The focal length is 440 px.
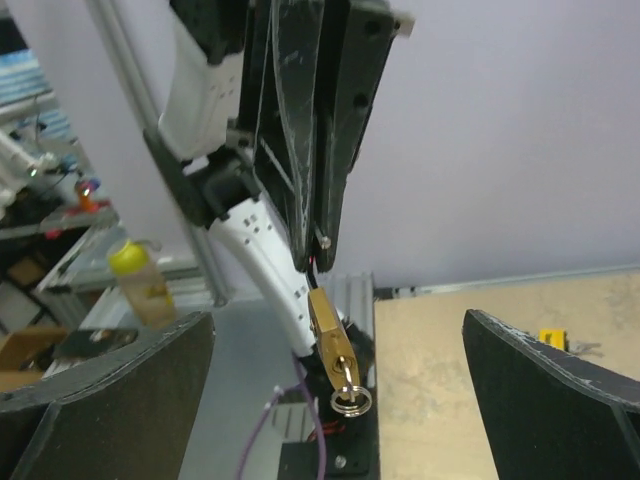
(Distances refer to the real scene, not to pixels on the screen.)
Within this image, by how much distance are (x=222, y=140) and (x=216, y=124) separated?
0.040 meters

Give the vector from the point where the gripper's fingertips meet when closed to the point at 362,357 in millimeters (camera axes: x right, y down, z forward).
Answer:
(46, 115, 378)

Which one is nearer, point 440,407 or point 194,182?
point 194,182

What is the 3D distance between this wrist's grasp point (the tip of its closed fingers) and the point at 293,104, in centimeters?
10.3

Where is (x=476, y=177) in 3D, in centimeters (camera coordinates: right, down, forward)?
(26.2, -10.5, 71.6)

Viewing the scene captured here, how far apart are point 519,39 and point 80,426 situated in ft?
2.259

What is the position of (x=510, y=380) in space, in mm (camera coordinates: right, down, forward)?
(47, 34, 103)

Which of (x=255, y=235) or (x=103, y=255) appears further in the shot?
(x=103, y=255)

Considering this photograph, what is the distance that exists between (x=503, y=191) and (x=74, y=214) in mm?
1306

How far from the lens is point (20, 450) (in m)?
0.061

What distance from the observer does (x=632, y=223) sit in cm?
73.0

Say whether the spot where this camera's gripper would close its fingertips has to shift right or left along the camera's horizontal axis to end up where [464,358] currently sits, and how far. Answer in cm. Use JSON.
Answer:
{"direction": "right", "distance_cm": 21.2}

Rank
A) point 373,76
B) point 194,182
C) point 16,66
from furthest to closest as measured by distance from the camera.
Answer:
point 16,66
point 194,182
point 373,76

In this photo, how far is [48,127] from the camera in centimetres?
109.7

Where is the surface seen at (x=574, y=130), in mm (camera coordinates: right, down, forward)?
(397, -171, 656)

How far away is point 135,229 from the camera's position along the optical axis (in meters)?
1.025

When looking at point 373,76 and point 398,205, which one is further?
point 398,205

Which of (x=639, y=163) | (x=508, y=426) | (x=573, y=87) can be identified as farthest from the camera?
(x=639, y=163)

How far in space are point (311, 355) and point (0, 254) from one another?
71.21 inches

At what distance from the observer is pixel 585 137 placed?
2.163 feet

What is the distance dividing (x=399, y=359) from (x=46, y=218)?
129.3 cm

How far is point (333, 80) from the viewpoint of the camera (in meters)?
0.202

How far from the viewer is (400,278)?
844 mm

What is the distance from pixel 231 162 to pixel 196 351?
418mm

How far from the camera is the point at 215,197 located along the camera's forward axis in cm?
50.3

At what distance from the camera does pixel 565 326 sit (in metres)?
0.650

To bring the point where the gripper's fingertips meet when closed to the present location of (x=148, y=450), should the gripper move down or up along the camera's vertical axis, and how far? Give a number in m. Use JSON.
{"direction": "down", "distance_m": 0.019}
